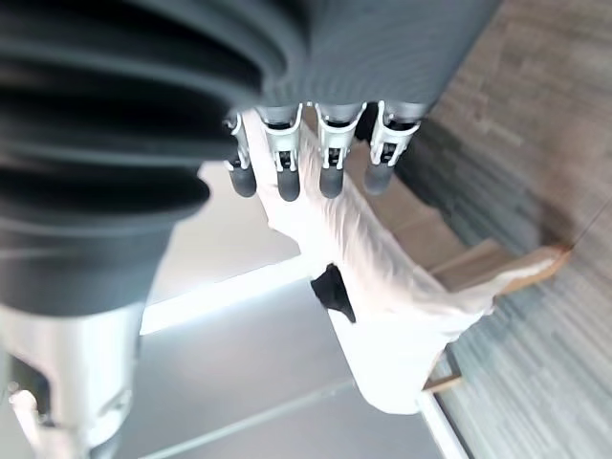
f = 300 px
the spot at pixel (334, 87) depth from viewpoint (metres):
0.084
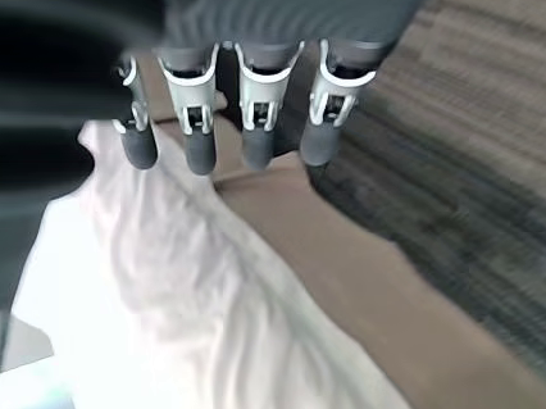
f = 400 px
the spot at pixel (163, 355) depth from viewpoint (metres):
0.380
